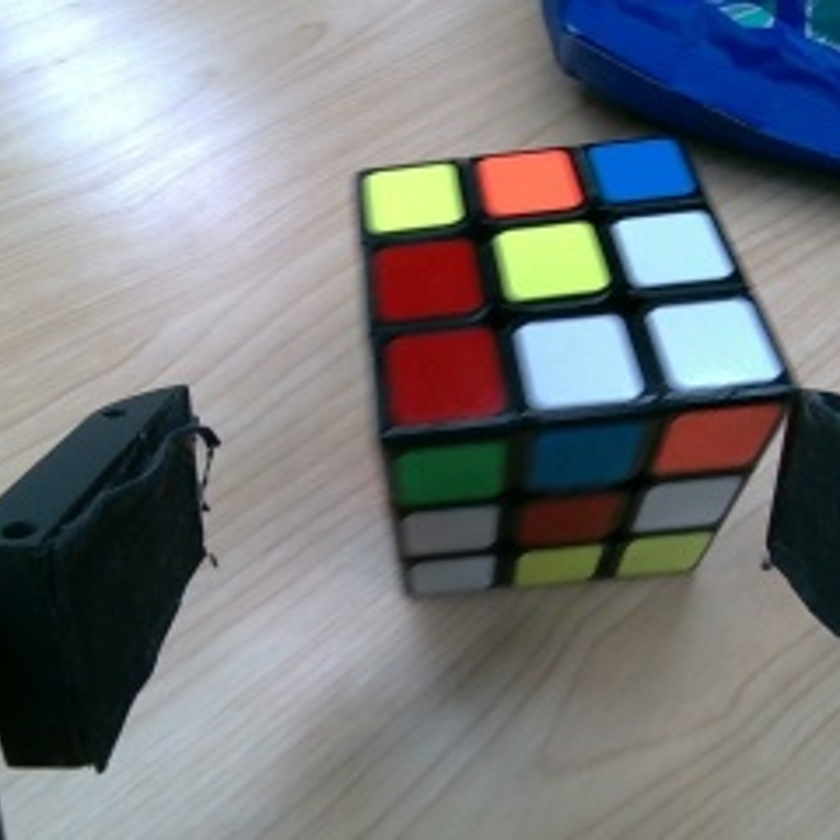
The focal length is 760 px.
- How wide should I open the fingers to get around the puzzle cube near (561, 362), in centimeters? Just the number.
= 5.0
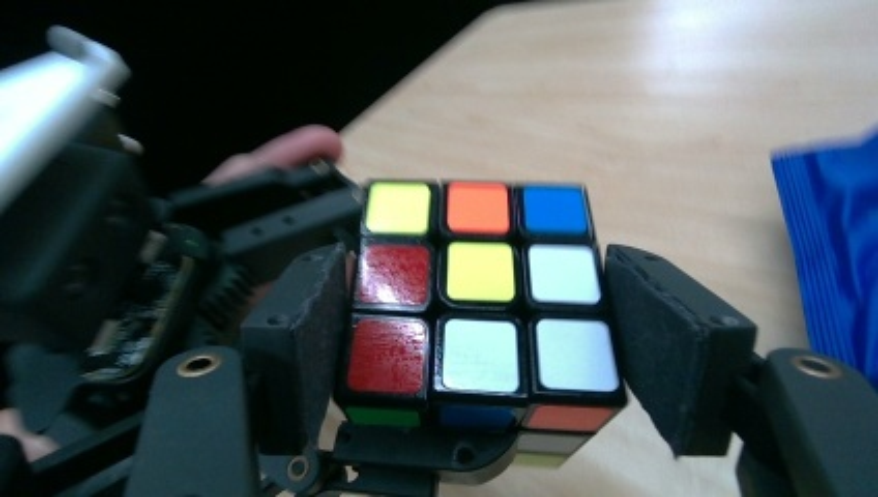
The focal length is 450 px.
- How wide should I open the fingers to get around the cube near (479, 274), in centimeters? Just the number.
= 5.2
